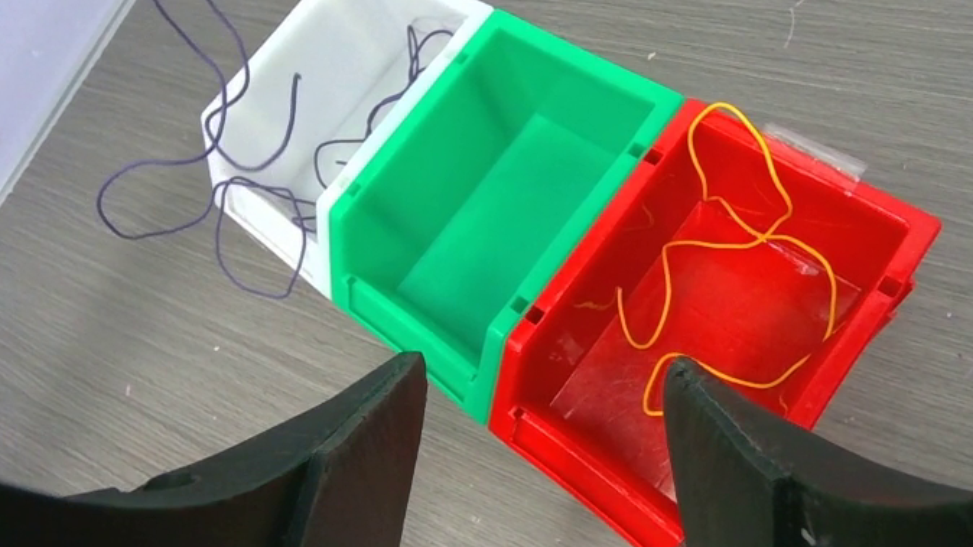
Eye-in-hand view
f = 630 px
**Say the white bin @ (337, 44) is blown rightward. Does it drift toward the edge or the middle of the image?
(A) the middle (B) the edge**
(A) the middle

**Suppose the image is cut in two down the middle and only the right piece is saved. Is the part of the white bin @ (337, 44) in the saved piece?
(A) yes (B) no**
(B) no

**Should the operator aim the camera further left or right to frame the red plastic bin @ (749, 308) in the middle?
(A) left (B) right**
(B) right

